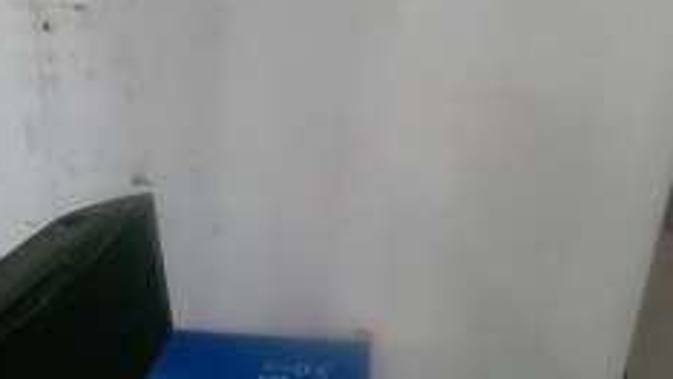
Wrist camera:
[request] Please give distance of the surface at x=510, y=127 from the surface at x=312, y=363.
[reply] About 5.9 inches.
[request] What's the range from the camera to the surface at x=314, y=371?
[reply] About 11.9 inches.
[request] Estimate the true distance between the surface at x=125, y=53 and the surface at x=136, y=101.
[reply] About 0.9 inches.
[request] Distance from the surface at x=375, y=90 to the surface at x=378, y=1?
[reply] About 1.5 inches.
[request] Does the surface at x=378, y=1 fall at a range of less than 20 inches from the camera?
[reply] Yes.
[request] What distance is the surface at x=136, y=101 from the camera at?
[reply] About 11.5 inches.
